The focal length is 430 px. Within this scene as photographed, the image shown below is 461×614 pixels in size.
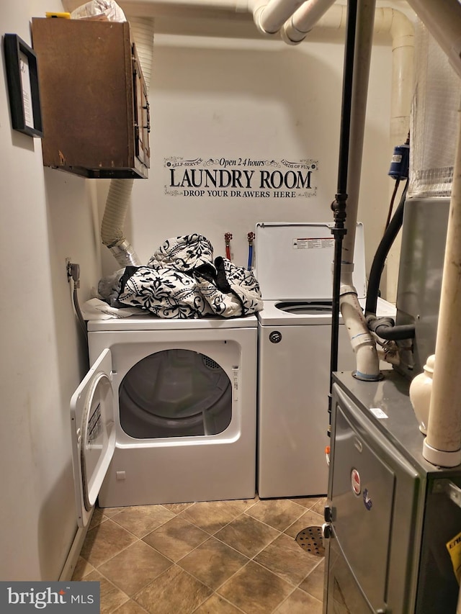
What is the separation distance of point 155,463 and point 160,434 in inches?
7.0

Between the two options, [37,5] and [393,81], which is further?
[393,81]

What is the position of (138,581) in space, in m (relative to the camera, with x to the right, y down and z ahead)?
(-0.35, 1.04, 1.62)

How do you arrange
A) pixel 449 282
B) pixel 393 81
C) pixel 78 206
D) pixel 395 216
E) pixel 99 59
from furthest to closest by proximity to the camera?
pixel 393 81 > pixel 78 206 > pixel 99 59 > pixel 395 216 > pixel 449 282

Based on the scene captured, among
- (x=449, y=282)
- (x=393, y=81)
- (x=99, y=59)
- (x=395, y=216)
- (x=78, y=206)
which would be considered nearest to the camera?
(x=449, y=282)

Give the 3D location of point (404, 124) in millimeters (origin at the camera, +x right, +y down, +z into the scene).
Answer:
(972, -1023, 2398)

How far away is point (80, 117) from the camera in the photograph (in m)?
1.46

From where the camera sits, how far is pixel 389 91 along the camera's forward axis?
2535 mm

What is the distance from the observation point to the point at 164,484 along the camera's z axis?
2.05 m

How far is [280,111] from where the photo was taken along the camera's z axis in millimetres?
2482

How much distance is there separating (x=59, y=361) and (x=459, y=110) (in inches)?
57.2

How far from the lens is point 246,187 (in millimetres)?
2527

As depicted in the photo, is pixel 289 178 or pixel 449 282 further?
pixel 289 178

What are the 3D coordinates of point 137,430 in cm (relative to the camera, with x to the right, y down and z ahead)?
(-46, 61, 213)

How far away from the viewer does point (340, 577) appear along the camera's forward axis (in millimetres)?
1179

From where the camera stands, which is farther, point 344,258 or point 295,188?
point 295,188

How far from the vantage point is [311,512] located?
2.00 metres

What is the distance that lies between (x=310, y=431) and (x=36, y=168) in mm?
1584

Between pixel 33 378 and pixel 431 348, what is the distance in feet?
3.69

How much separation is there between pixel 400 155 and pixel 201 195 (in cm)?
147

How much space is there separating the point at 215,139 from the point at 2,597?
2.24m

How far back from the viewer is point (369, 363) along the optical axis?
117 centimetres

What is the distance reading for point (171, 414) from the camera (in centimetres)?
218
